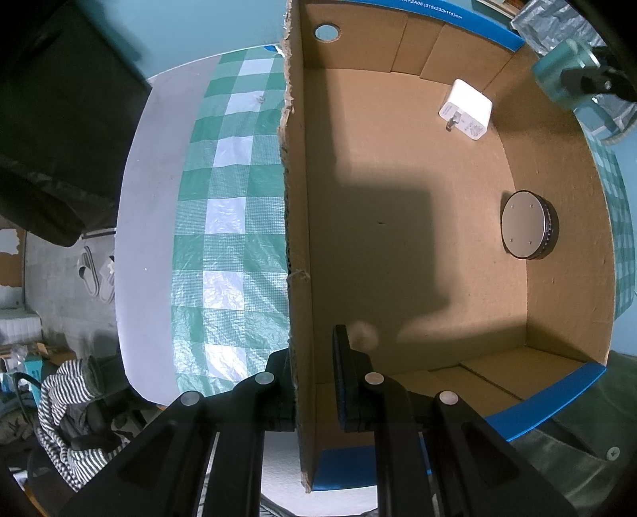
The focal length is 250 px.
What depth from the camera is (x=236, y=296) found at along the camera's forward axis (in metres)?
0.179

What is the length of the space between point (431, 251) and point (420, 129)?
116 mm

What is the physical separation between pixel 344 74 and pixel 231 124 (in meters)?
0.124

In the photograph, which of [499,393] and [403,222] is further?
[403,222]

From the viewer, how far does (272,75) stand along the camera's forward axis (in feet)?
0.625

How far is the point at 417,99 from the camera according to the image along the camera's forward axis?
18.8 cm

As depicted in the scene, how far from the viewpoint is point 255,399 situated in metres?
0.069

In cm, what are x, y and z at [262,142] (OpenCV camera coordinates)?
(-4.6, -10.6, 18.6)

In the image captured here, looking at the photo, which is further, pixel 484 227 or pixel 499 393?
pixel 484 227

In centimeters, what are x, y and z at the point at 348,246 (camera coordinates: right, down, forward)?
(2.3, -1.6, 18.0)

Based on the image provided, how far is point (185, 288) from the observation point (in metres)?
0.179

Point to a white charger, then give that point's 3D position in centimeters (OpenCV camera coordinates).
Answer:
[466, 109], at (13.9, -14.6, 16.0)

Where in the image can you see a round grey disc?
(526, 225)

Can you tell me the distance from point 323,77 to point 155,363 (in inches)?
12.45

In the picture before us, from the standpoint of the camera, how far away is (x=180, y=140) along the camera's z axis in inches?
7.34

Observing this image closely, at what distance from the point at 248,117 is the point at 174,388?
25.7cm

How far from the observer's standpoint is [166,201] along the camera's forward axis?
0.183 meters

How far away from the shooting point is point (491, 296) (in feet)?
0.583
